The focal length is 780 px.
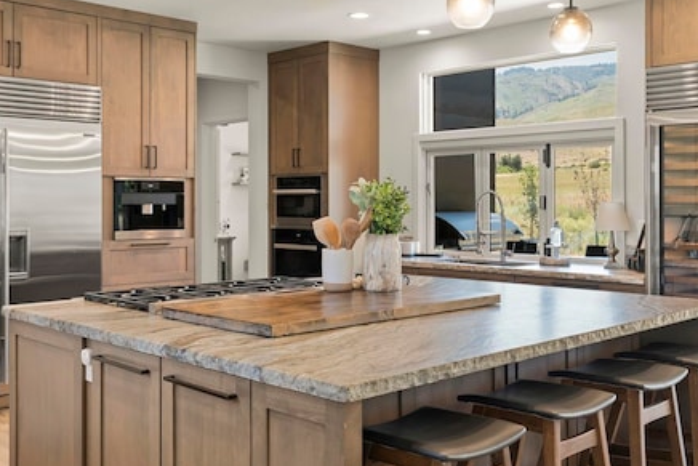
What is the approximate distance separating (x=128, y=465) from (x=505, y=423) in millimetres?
1159

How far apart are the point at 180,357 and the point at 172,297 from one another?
2.79 ft

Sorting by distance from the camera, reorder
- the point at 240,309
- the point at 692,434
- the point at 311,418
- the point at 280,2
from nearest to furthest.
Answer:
the point at 311,418 < the point at 240,309 < the point at 692,434 < the point at 280,2

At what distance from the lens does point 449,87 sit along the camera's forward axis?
659 centimetres

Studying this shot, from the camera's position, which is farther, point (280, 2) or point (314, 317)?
point (280, 2)

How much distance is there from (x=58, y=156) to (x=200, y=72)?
6.21ft

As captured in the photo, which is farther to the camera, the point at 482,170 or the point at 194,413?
the point at 482,170

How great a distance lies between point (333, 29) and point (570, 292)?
3210 millimetres

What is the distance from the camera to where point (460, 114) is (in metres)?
6.48

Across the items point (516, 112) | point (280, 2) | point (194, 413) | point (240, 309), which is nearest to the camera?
point (194, 413)

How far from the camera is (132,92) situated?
5.45m

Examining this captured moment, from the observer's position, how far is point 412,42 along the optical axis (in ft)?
21.5

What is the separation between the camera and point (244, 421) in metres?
2.01

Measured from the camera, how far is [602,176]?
5634mm

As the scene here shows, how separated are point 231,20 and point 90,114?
1.28m

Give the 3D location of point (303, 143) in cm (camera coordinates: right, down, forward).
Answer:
(-39, -77, 667)

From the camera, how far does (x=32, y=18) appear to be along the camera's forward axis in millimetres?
4866

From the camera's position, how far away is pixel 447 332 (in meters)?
2.46

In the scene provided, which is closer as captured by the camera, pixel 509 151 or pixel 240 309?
pixel 240 309

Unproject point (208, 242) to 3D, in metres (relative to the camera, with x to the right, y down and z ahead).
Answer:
(-1.59, 0.11, 8.79)

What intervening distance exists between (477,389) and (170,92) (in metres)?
3.81

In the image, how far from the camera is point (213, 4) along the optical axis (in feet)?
17.1

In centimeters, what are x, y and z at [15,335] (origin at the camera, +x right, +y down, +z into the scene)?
(-129, 40, 295)
